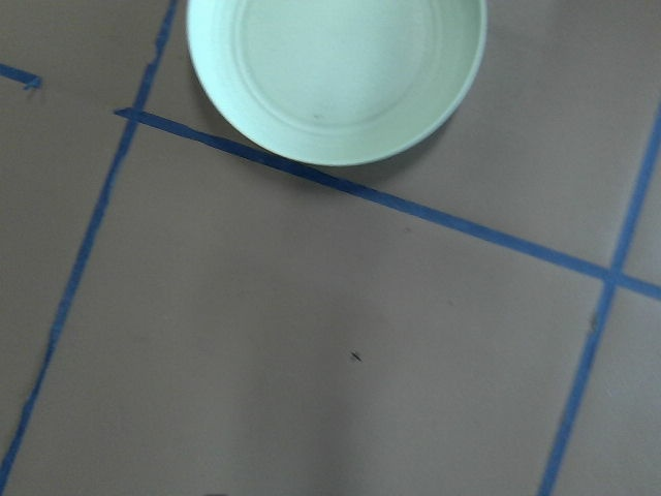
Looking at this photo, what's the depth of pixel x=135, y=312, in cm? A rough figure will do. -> Approximately 40 centimetres.
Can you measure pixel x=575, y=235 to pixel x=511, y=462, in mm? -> Approximately 184 millimetres.
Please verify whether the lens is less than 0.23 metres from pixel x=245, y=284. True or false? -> False.
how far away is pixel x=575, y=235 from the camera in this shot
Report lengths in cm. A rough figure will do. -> Approximately 37 centimetres.
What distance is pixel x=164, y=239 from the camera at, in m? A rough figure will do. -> Approximately 0.40 metres.
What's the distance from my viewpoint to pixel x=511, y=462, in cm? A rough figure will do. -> Approximately 37 centimetres.
